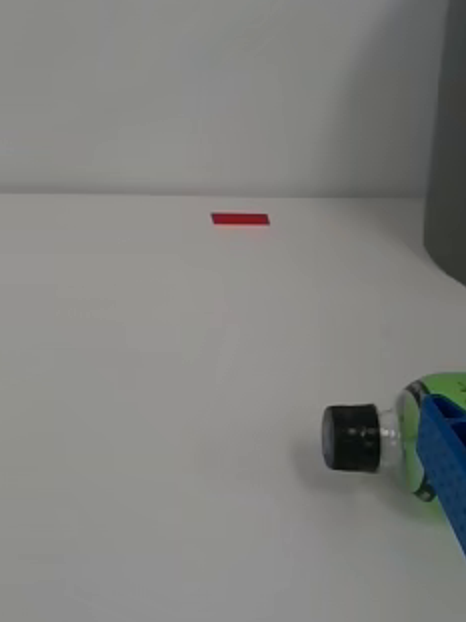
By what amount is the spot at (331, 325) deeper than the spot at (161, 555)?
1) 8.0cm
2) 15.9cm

2

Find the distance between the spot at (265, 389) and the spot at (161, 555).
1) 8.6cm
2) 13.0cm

2

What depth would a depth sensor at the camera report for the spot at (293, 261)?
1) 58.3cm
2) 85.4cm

1

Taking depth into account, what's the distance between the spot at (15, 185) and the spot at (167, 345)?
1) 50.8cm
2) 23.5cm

2

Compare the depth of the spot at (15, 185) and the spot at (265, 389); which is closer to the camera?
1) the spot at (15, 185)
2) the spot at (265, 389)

2

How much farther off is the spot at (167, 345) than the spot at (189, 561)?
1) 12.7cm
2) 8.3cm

1

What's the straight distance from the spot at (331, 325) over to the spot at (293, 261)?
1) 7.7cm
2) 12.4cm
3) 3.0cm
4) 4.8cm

1

